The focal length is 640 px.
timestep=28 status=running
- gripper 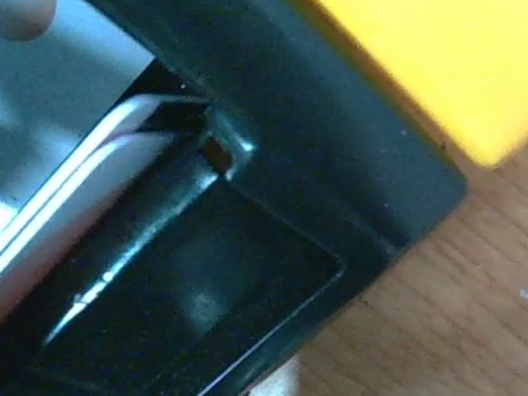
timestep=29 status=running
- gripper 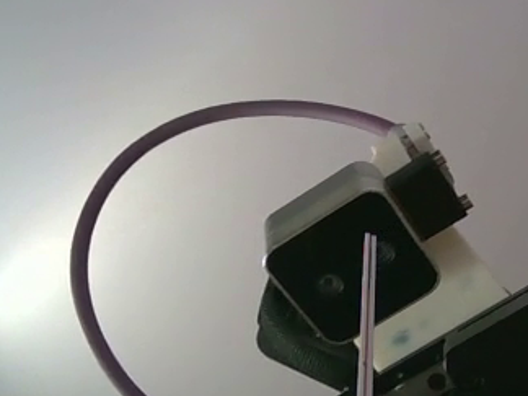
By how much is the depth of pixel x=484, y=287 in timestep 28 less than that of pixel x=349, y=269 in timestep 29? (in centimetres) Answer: 9.7 centimeters
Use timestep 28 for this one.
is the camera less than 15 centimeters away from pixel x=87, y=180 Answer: yes
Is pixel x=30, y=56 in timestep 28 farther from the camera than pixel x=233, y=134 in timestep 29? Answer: no
